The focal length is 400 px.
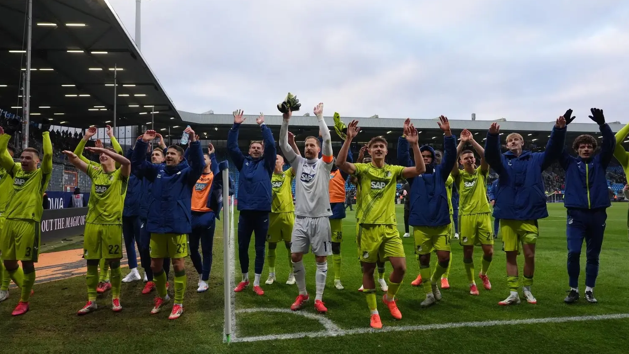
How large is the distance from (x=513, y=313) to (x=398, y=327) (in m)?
1.55

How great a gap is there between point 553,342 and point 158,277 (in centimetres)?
439

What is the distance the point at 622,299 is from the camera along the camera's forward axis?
5.46 metres

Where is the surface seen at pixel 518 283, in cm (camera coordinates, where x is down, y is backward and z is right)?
(136, -521, 260)

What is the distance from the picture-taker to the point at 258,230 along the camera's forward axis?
6116mm

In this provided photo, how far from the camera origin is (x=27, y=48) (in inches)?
376

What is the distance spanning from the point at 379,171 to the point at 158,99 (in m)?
21.3

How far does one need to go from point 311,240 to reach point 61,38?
14308 millimetres

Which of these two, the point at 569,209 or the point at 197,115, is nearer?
the point at 569,209

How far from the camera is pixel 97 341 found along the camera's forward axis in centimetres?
400

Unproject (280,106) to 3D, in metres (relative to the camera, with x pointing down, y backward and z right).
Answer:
(-0.83, -4.75, -0.40)

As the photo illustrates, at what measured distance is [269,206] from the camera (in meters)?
6.05

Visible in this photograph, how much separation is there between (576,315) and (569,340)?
102 cm

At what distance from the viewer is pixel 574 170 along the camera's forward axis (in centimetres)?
547

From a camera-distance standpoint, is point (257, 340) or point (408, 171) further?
point (408, 171)

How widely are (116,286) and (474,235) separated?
16.7ft

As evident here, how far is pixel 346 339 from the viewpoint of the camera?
3.98 meters

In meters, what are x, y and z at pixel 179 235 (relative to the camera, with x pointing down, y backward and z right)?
(0.71, -4.89, -1.64)

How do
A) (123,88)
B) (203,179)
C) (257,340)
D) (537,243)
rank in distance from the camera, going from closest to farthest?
(257,340), (203,179), (537,243), (123,88)

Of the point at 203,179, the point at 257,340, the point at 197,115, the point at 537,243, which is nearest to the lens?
the point at 257,340

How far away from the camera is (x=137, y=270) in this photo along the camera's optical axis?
740 centimetres

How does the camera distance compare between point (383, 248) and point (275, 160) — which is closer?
point (383, 248)

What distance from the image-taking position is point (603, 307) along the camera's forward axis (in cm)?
503
